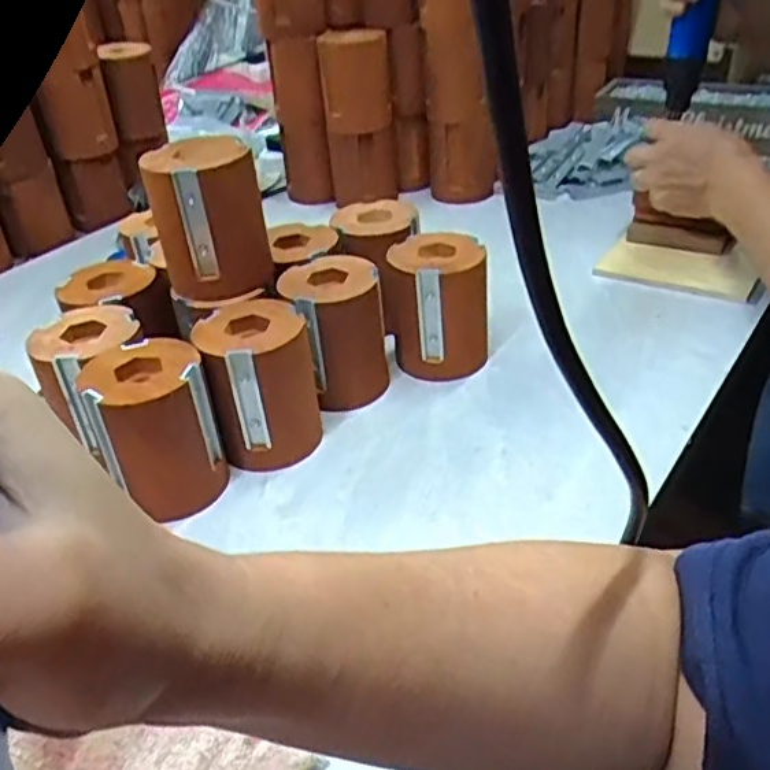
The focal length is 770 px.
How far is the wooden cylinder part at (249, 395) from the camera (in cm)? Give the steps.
Endpoints: (239, 301), (289, 466)
True span ~ 12.6 cm
Span in pixels = sqrt((289 - 239)**2 + (466 - 301)**2) = 172 px
Depth = focal length * true span / span in pixels = 770 * 12.6 / 172 = 56.4 cm
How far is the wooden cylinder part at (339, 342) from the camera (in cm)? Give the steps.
Endpoints: (318, 257), (372, 401)
True span ~ 12.2 cm
Span in pixels = sqrt((372 - 318)**2 + (401 - 257)**2) = 154 px
Depth = focal length * true span / span in pixels = 770 * 12.2 / 154 = 61.0 cm
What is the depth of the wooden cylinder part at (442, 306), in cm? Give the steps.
Endpoints: (436, 232), (436, 381)
True span ~ 12.2 cm
Span in pixels = 381 - 232 = 149 px
Depth = focal length * true span / span in pixels = 770 * 12.2 / 149 = 63.0 cm
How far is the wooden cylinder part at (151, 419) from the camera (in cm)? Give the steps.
Endpoints: (131, 345), (177, 520)
True span ~ 12.5 cm
Span in pixels = sqrt((177 - 131)**2 + (520 - 345)**2) = 181 px
Depth = focal length * true span / span in pixels = 770 * 12.5 / 181 = 53.2 cm
